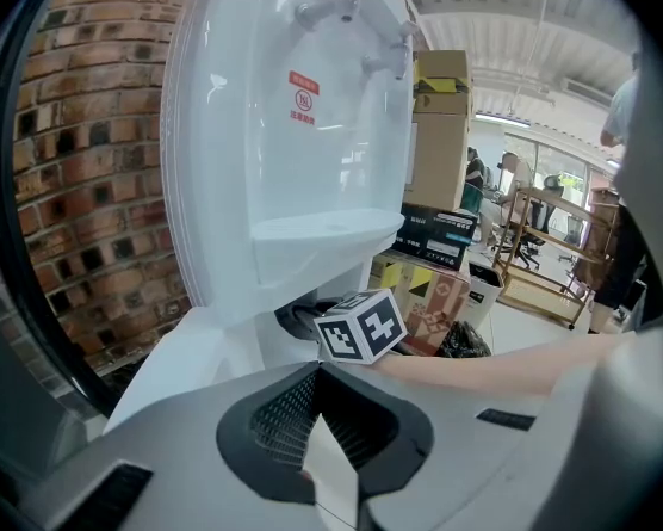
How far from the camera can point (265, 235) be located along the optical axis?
3.89 inches

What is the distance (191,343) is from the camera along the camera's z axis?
8.9cm

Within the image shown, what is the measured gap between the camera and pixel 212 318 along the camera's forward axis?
0.364 feet

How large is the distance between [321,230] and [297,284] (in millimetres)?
45

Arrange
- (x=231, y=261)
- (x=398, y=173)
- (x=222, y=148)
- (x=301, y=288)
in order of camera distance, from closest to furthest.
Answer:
(x=222, y=148), (x=231, y=261), (x=301, y=288), (x=398, y=173)

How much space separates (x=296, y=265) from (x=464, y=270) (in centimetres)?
47.4

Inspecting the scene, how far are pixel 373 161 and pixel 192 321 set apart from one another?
0.278 m

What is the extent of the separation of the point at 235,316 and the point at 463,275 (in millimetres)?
480

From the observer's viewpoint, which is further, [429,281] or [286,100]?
[429,281]

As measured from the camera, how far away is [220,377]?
9.2 centimetres

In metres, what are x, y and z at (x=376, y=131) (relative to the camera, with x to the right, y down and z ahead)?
(0.064, -0.186, 0.215)

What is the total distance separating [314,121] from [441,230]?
38.9cm

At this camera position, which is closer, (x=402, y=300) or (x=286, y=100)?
(x=286, y=100)

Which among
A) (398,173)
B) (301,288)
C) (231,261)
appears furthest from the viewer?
(398,173)

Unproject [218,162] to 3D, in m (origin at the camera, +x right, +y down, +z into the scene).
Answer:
(-0.052, -0.048, 0.068)

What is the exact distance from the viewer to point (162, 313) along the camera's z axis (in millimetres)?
341

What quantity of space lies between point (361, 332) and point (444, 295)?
32.7cm

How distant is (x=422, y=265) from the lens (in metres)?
0.411

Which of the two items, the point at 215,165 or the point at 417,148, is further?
the point at 417,148

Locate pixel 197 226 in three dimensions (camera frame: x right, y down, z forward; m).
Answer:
(-0.066, -0.020, 0.075)

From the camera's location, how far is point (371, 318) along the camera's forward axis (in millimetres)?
187

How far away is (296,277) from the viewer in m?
0.129

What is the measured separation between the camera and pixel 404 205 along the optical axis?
433mm
